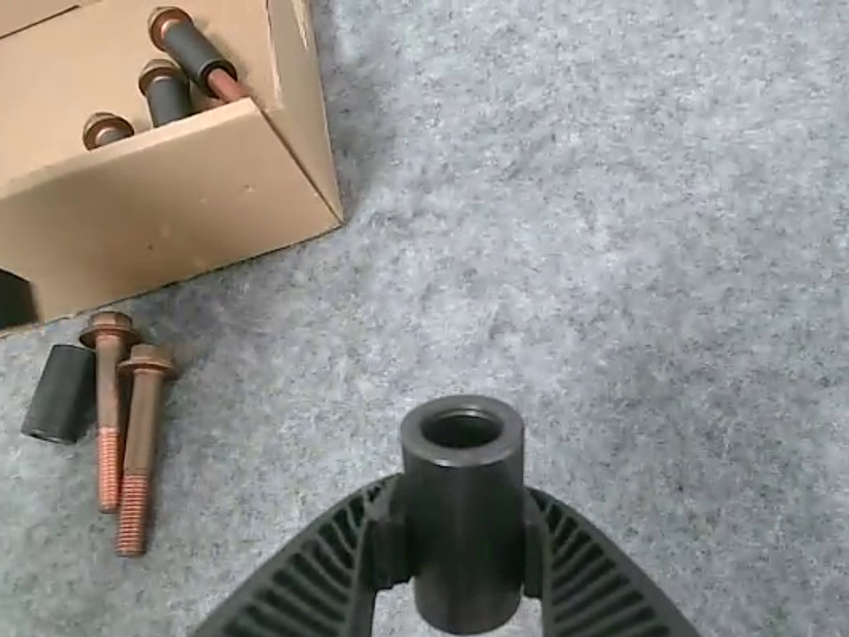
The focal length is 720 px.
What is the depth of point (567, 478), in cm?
23.1
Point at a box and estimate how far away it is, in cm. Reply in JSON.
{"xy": [158, 182], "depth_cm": 23.7}
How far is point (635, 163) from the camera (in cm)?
27.0
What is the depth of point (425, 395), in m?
0.251
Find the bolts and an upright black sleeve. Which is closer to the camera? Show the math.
Bolts: pixel (142, 435), depth: about 25.4 cm
Upright black sleeve: pixel (463, 545), depth: about 11.2 cm
Depths: 11.2 < 25.4
Closer: upright black sleeve
